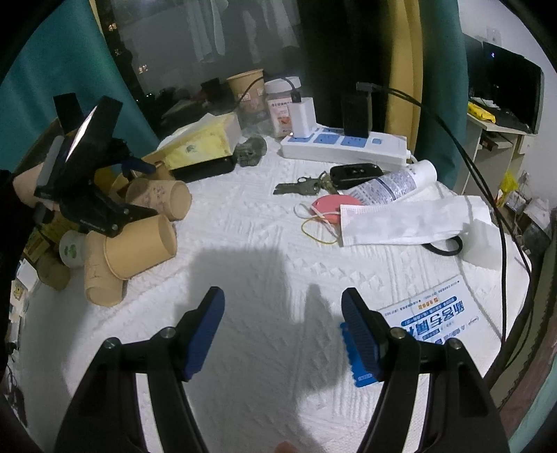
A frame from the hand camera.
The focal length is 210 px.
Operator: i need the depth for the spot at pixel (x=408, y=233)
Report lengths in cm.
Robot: 17.4
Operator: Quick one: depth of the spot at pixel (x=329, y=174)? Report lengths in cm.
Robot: 25.3
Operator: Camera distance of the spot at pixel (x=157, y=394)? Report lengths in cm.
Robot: 4.2
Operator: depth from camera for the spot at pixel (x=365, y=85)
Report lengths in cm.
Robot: 21.8
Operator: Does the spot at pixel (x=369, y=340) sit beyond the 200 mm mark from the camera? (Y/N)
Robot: N
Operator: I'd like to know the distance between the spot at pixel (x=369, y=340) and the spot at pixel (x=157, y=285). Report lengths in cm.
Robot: 22.4
